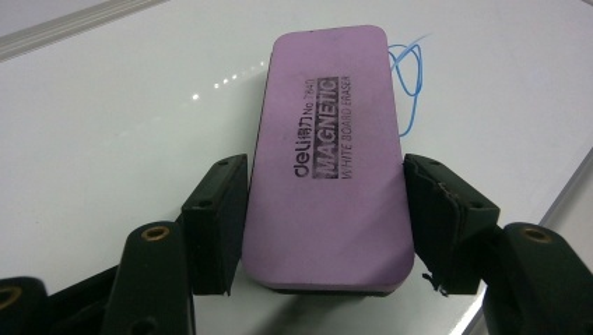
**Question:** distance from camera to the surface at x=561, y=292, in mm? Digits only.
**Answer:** 51

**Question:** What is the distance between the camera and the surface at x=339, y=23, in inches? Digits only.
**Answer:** 7.7

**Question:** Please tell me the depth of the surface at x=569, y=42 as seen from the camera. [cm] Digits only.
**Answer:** 20.9

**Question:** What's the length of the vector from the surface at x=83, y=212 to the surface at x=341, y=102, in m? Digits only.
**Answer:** 0.111

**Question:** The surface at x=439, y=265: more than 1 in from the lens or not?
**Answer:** Yes.

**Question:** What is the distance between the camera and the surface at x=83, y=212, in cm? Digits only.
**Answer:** 12.1

